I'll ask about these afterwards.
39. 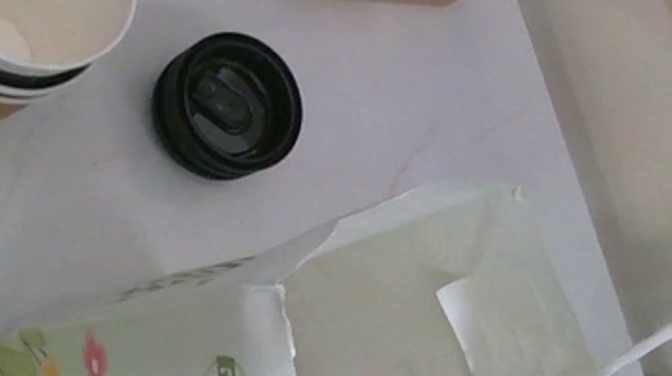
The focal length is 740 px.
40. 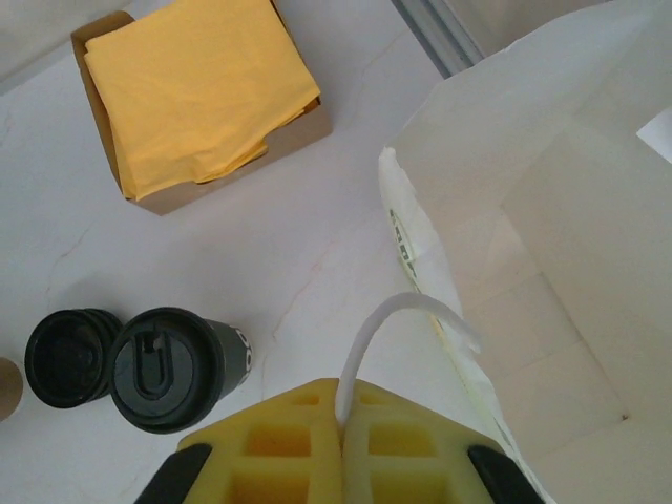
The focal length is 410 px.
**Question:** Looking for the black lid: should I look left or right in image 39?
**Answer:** left

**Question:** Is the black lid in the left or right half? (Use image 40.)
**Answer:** left

